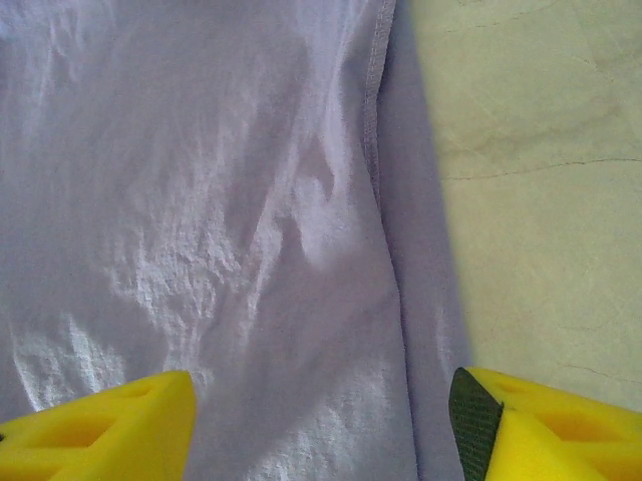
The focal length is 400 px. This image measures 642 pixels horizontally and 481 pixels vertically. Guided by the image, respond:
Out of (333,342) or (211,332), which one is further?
(211,332)

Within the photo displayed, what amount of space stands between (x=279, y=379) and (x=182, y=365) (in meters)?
0.07

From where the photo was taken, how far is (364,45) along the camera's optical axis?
207 millimetres

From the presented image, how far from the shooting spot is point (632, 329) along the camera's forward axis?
157mm

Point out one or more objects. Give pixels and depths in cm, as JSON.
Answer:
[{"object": "t-shirt", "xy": [201, 200], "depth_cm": 24.1}]

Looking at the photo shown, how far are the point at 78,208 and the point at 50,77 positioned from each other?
0.12 m

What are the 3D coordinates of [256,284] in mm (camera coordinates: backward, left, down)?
(-221, 34, 24)

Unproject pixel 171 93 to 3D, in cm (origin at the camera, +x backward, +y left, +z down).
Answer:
(-25.8, 9.6, -9.8)

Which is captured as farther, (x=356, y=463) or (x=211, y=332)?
(x=211, y=332)

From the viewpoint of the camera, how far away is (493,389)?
7.7 centimetres

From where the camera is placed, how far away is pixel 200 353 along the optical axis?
0.23 metres

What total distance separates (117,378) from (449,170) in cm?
23.7

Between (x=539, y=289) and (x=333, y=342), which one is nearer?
(x=539, y=289)

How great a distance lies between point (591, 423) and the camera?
6.8cm

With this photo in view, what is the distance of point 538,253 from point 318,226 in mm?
101

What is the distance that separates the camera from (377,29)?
0.21 meters

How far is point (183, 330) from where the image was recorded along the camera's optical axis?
23.7cm

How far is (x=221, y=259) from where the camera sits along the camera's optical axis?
0.23 meters
